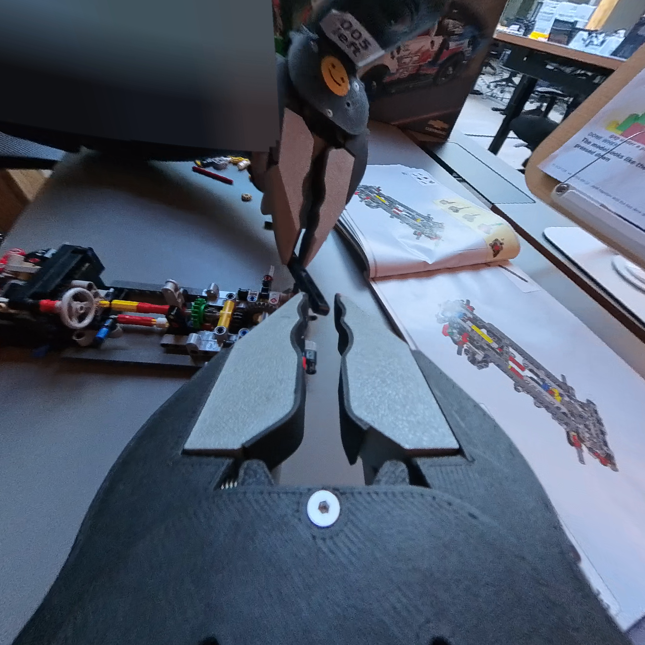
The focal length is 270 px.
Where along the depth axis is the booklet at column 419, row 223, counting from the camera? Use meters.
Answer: 0.331 m
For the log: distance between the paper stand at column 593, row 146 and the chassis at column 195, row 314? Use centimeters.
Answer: 43.7 cm
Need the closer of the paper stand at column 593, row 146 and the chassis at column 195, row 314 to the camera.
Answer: the chassis
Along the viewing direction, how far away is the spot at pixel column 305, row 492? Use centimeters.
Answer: 5.2 cm
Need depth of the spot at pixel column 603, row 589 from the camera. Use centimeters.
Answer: 14.2 cm
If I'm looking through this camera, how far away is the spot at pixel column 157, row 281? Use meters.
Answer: 0.238 m
